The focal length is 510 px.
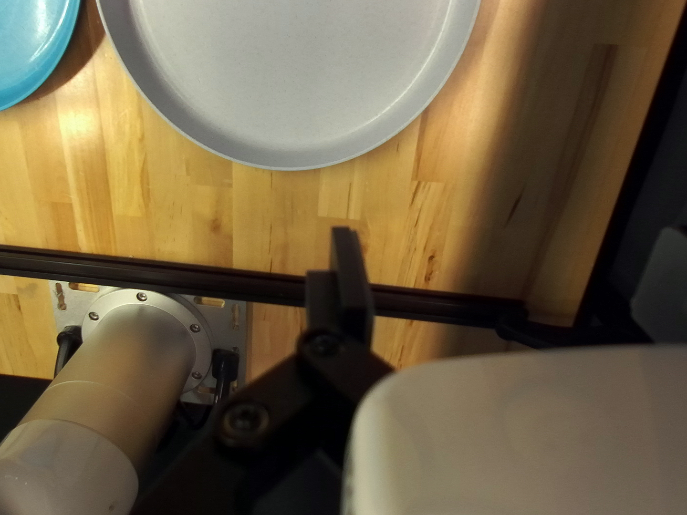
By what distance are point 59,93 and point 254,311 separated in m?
0.240

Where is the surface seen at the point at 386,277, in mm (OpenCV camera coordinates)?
(36, 17, 441)

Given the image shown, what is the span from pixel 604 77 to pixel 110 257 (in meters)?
0.411

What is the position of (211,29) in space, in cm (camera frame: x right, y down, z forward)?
(-9.3, -16.1, 34.8)

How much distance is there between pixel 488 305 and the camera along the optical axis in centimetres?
44.3

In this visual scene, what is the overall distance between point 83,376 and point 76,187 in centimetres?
16.2

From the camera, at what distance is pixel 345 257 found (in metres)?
0.126

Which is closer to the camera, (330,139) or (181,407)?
(330,139)

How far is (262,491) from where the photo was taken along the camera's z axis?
0.300 ft

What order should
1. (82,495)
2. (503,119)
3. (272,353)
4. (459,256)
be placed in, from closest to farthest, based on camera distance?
(82,495) → (503,119) → (459,256) → (272,353)

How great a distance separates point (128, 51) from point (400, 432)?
1.166ft

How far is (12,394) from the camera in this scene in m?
0.552

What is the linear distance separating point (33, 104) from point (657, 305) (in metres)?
0.423

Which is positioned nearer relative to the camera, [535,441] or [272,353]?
[535,441]

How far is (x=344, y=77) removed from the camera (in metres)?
0.362

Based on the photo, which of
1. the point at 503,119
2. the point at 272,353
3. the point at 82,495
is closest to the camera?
the point at 82,495

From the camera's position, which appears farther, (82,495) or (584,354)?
(82,495)

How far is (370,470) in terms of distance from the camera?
6.7 cm

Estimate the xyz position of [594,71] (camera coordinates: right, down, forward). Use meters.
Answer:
(0.170, -0.127, 0.363)

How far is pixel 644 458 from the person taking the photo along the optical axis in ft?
0.219

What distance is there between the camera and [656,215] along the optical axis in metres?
0.390

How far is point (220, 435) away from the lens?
0.295 feet

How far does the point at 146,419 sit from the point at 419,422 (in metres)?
0.338
